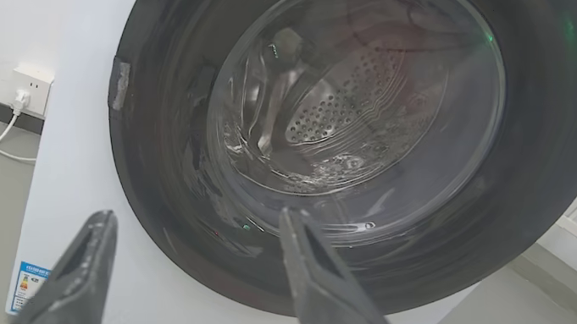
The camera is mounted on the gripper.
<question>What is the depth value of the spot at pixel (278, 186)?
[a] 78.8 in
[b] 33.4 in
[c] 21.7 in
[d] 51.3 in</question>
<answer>c</answer>
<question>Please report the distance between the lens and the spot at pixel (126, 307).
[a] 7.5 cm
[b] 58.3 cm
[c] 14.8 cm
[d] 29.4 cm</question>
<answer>b</answer>
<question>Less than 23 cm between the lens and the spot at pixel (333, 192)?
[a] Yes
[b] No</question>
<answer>b</answer>
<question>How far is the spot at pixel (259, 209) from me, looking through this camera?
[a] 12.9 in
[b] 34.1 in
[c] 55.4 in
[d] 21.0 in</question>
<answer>d</answer>
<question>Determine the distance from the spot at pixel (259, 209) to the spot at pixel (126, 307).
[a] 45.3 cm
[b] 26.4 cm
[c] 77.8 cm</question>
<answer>b</answer>
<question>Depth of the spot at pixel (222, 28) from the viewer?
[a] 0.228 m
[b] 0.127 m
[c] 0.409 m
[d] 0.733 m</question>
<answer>c</answer>
